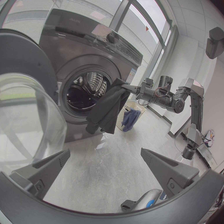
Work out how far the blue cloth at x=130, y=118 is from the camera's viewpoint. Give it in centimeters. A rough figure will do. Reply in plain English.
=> The distance from the camera to the blue cloth at x=130, y=118 is 85 centimeters.
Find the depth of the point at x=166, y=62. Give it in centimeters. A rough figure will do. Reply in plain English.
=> The camera's distance to the point at x=166, y=62 comes out to 169 centimeters.
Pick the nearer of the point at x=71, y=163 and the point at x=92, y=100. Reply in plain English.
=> In this photo, of the point at x=71, y=163 and the point at x=92, y=100, the one closer to the camera is the point at x=71, y=163.
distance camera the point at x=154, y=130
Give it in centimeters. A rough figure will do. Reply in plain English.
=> From the viewpoint of this photo, the point at x=154, y=130 is 143 centimeters away.
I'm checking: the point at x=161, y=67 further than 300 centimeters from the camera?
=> no
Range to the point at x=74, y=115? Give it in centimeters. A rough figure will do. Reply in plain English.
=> The estimated depth of the point at x=74, y=115 from the camera is 44 centimeters.
